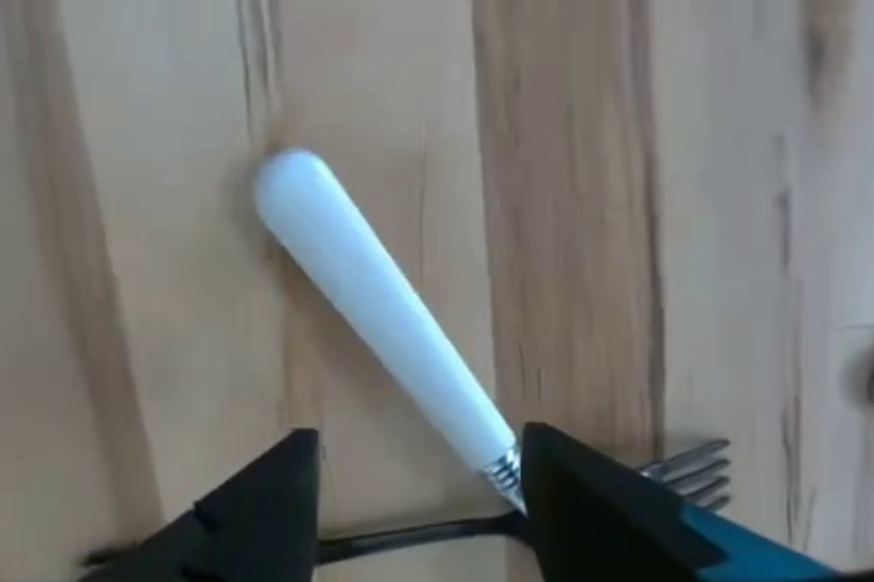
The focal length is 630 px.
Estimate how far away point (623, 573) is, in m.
0.071
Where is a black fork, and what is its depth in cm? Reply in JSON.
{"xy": [398, 542], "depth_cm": 16.2}
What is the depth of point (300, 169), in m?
0.137
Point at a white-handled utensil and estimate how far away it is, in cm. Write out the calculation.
Position in the image: (387, 344)
Opposite edges: (375, 352), (428, 308)
Apparent size = sqrt((428 - 375)^2 + (352 - 308)^2) = 69 px
Real size: about 1.6 cm
Distance = focal length * real size / apparent size = 630 * 1.6 / 69 = 14.6 cm
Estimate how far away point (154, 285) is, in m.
0.145
